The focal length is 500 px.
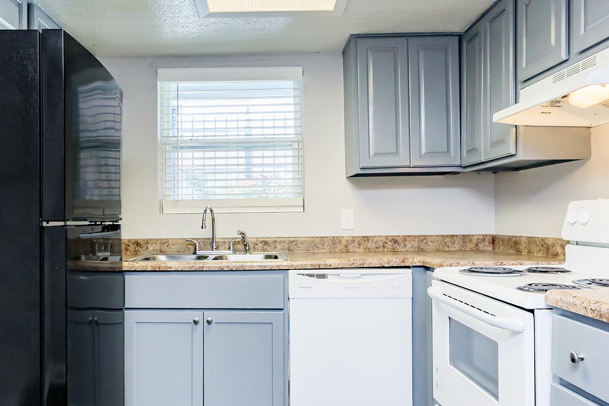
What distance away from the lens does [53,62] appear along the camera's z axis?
4.62ft

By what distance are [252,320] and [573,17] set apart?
1812mm

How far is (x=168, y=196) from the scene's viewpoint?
10.1 ft

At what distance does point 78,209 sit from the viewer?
4.91ft

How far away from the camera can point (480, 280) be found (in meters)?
1.70

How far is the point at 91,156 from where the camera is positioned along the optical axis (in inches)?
63.0

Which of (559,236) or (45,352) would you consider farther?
(559,236)

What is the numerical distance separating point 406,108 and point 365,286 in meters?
1.05

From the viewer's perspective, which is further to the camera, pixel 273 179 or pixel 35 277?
pixel 273 179

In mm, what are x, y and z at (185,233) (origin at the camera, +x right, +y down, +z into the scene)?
(-743, 199, 3052)

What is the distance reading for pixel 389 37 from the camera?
9.29 feet

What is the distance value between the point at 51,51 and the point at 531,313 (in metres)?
1.52

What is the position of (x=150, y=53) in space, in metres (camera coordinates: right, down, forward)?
(-0.93, -0.88, 3.04)

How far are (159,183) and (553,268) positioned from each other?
7.24 feet

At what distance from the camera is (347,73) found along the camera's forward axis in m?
3.04

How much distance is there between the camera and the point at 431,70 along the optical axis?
9.24ft

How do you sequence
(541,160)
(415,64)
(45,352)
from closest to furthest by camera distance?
(45,352)
(541,160)
(415,64)

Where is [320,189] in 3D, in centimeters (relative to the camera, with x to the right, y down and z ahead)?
(9, -7, 311)

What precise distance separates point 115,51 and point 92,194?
170 centimetres

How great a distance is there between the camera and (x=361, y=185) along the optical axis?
3.12 m

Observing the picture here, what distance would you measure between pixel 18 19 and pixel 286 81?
1.47 metres

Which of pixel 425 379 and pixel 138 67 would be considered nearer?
pixel 425 379

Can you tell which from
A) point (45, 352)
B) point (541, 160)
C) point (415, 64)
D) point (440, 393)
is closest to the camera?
point (45, 352)
